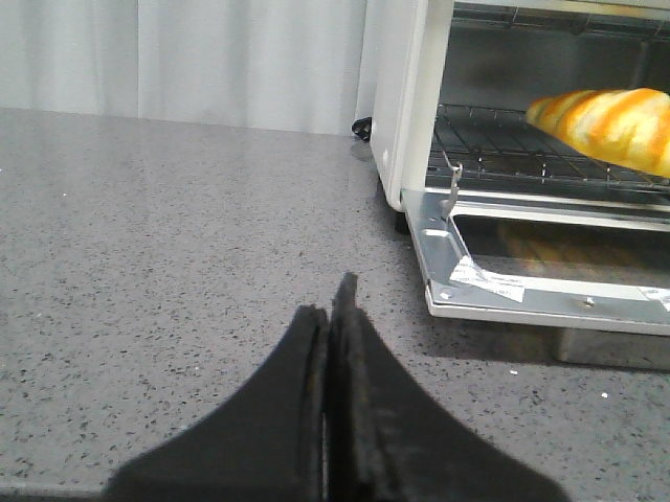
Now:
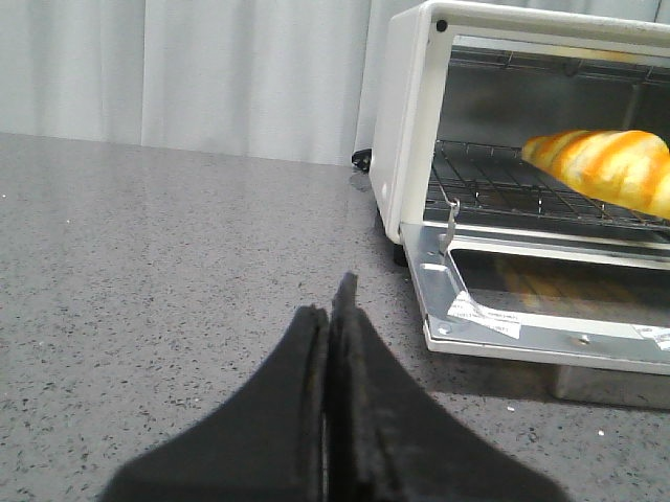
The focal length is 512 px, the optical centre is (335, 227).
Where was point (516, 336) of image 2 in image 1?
[519, 299]
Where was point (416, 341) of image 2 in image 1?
[417, 307]
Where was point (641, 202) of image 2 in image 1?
[648, 162]
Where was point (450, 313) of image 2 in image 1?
[452, 277]
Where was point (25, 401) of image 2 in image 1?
[24, 372]
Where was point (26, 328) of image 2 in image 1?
[24, 301]
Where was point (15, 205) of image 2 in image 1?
[11, 179]
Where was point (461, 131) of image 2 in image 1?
[464, 94]
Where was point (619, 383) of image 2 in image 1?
[624, 345]
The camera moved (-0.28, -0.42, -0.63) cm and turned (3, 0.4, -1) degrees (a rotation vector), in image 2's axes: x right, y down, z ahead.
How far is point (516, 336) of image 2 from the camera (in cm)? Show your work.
Match in image 1: (519, 299)
Lens distortion: small
Without the rotation = (519, 299) rotated by (-3, -0.4, 1) degrees = (515, 330)
Shift in y = 330 - 336 = -6 px, too small to triangulate
Depth ~ 27.1 cm
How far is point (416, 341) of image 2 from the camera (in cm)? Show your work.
Match in image 1: (417, 307)
Lens distortion: small
Without the rotation = (417, 307) rotated by (-3, -0.4, 1) degrees = (412, 336)
Shift in y = 336 - 341 = -5 px, too small to triangulate
Depth ~ 32.3 cm
